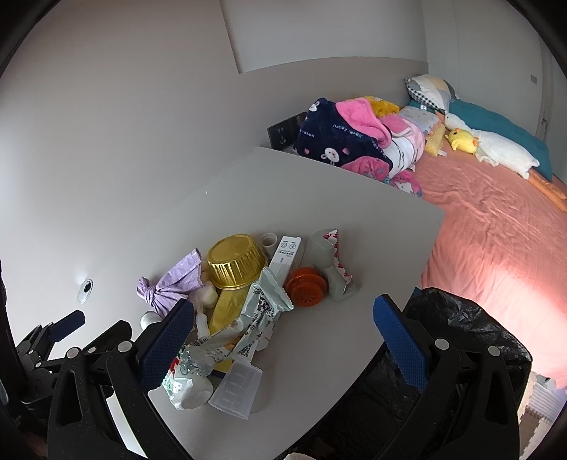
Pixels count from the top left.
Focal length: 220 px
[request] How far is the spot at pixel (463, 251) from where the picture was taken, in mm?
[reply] roughly 564mm
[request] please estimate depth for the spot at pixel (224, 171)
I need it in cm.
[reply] roughly 50.5cm
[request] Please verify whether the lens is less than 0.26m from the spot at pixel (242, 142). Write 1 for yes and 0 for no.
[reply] 0
